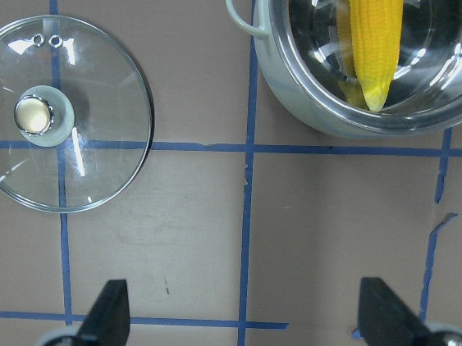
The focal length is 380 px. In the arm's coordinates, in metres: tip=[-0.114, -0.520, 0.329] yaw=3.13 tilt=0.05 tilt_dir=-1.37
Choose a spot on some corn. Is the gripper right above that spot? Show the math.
Corn: at (375, 18)
Spot straight below the gripper: (233, 185)
Gap right in the image: about 0.134 m
Gap up in the image: about 0.169 m
Image right, in the arm's axes = (cos(yaw), sin(yaw)) = (cos(3.13), sin(3.13)) = (-1.000, 0.012)
Image up, in the arm's axes = (-sin(yaw), cos(yaw)) = (-0.012, -1.000)
Move = gap right * image right + gap up * image up = 0.134 * (-1.000, 0.012) + 0.169 * (-0.012, -1.000) = (-0.136, -0.167) m
Goal = tip + move = (-0.114, -0.520) + (-0.136, -0.167) = (-0.250, -0.687) m
Distance to move = sqrt((-0.136)^2 + (-0.167)^2) = 0.215 m
Lined up (within 0.02 m)? 0.215 >= 0.02, so no
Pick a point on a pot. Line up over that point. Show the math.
Pot: at (433, 110)
Spot straight below the gripper: (233, 185)
Gap right in the image: about 0.180 m
Gap up in the image: about 0.081 m
Image right, in the arm's axes = (cos(yaw), sin(yaw)) = (cos(3.13), sin(3.13)) = (-1.000, 0.012)
Image up, in the arm's axes = (-sin(yaw), cos(yaw)) = (-0.012, -1.000)
Move = gap right * image right + gap up * image up = 0.180 * (-1.000, 0.012) + 0.081 * (-0.012, -1.000) = (-0.181, -0.079) m
Goal = tip + move = (-0.114, -0.520) + (-0.181, -0.079) = (-0.295, -0.599) m
Distance to move = sqrt((-0.181)^2 + (-0.079)^2) = 0.197 m
Lined up before the move (within 0.02 m)? 0.197 >= 0.02, so no
